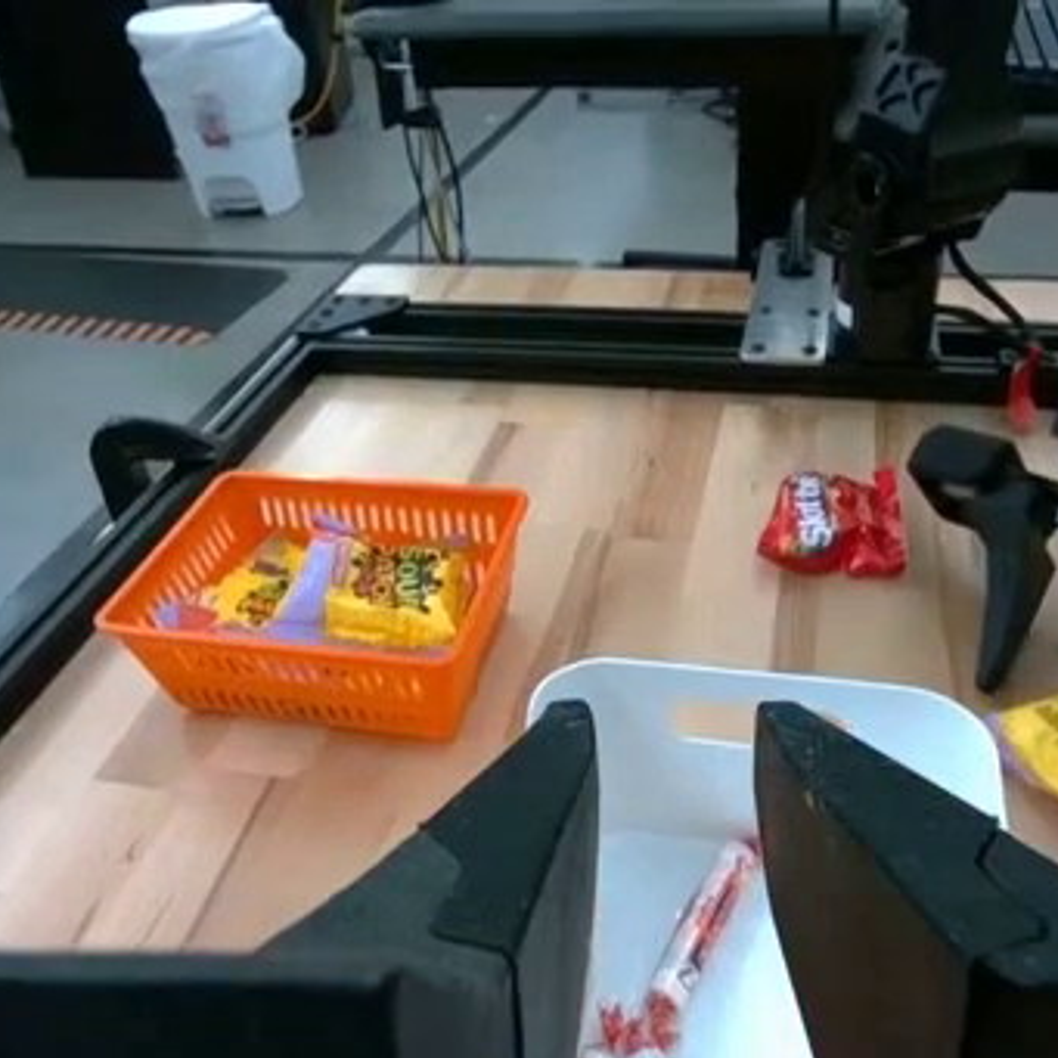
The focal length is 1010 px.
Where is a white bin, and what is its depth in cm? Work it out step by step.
Location: (209, 94)
Endpoints: (170, 130), (301, 75)
Apparent size = sqrt((301 - 170)^2 + (130 - 75)^2) = 142 px
Physical size ≈ 47.2 cm
Distance = focal length * physical size / apparent size = 1010 * 47.2 / 142 = 335.7 cm
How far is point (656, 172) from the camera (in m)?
3.390
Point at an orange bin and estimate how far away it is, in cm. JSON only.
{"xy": [352, 687], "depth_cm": 39.0}
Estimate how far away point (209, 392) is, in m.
2.463
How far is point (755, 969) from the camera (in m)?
0.317
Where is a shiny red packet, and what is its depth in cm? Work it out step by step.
Location: (836, 529)
Endpoints: (767, 522), (901, 522)
Apparent size = 901 - 767 = 134 px
Physical size ≈ 6.4 cm
Distance = focal length * physical size / apparent size = 1010 * 6.4 / 134 = 48.2 cm
